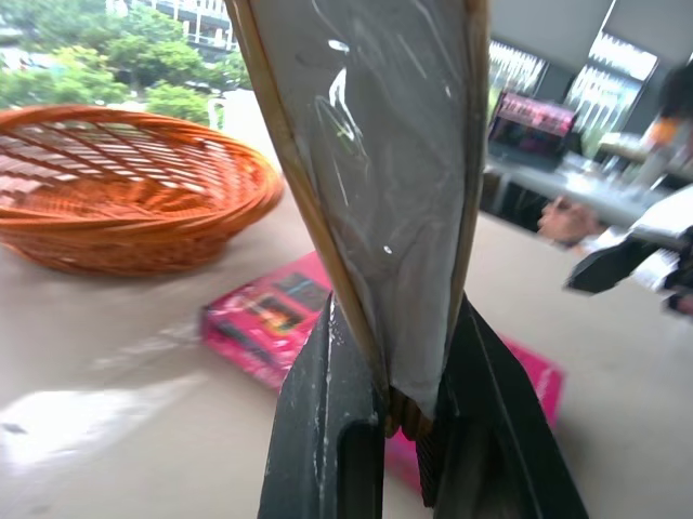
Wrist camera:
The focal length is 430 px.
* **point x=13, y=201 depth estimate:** 35.1 cm
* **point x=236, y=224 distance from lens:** 31.2 cm
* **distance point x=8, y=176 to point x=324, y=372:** 41.9 cm
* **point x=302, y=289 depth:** 31.1 cm
